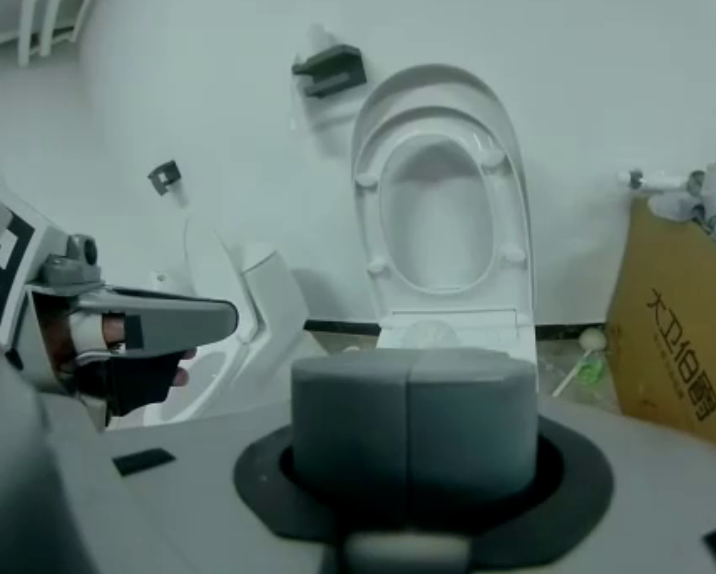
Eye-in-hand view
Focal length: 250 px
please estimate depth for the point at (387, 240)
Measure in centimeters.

It's 54.3 centimeters away.

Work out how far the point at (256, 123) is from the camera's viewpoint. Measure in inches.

The camera is 32.9 inches from the point at (256, 123).

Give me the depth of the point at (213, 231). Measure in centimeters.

83.6 centimeters.

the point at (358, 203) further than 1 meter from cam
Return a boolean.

False

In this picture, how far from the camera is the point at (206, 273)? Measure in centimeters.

96.5 centimeters or so.

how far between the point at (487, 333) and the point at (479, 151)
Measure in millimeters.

The distance is about 388 millimeters.

